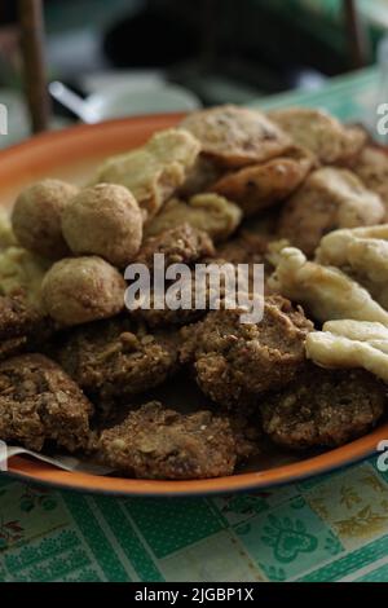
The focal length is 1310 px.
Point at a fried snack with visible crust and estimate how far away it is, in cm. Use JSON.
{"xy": [176, 444], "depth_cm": 59.9}
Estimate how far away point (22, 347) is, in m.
0.65
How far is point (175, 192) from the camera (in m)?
0.72
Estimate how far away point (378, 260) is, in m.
0.65
